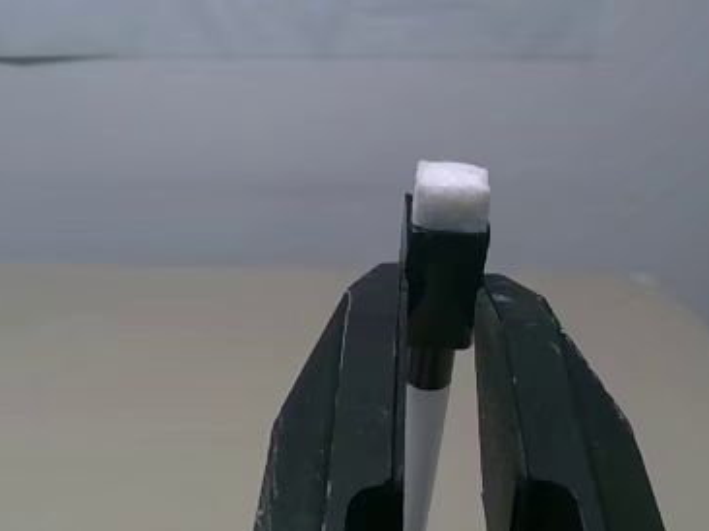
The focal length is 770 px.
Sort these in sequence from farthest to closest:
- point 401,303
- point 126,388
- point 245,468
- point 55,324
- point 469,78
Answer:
point 469,78 → point 55,324 → point 126,388 → point 245,468 → point 401,303

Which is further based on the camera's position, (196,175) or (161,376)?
(196,175)

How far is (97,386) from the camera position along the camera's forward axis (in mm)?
693

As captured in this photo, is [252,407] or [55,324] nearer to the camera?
[252,407]

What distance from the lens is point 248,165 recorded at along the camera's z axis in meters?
1.356

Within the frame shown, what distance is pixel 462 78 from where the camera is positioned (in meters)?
1.309

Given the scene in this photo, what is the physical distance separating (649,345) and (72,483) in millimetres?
574

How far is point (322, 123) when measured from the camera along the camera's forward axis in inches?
52.46

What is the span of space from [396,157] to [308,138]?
157mm

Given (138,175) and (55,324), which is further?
(138,175)

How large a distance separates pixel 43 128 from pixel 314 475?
1.388m

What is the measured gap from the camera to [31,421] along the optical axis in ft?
2.069

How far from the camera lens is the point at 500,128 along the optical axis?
4.390 ft

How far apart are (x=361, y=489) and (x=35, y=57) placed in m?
1.390

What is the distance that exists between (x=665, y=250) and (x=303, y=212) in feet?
2.207

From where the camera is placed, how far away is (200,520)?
50.5 cm

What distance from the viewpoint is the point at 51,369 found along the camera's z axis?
0.731 metres

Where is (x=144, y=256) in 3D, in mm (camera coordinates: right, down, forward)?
(-386, -17, 1414)

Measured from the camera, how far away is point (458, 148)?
134.9 centimetres

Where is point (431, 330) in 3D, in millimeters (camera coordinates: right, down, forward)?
(13, 11, 127)

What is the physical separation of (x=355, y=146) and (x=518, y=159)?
0.289 meters

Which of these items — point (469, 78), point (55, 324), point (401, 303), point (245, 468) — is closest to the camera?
point (401, 303)

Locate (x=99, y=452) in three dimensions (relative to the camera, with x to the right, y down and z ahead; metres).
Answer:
(-0.191, 0.140, 0.583)
